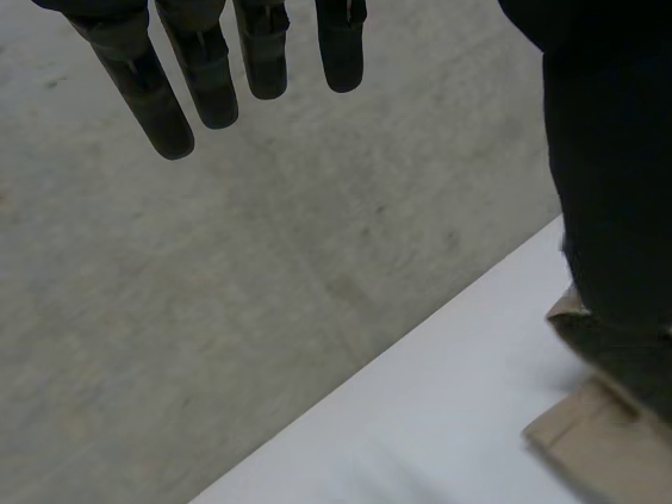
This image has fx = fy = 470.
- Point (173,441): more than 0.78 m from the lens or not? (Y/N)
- N.
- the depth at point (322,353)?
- 62 cm.
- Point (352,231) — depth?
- 64 cm.
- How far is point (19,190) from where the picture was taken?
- 52 cm.
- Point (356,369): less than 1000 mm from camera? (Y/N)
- Y.
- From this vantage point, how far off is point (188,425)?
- 56 cm.
